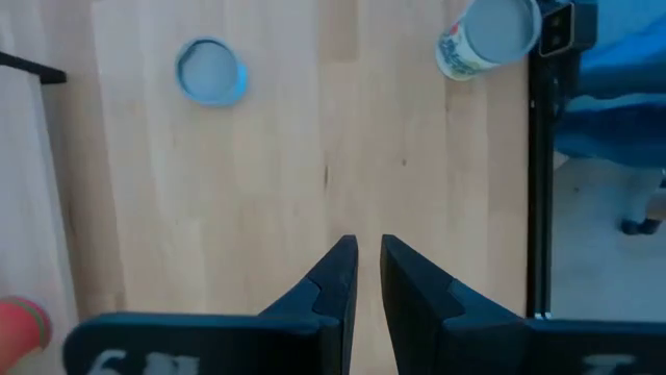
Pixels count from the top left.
The forward offset of the blue-rimmed can near (211, 72) from the gripper's fingertips along the tool axis is 0.265m.
Relative to the end effector, the pale-labelled can near (489, 38) falls on the right.
The end effector points straight at the blue-rimmed can near (211, 72) after shifting 0.137m to the left and 0.052m up.
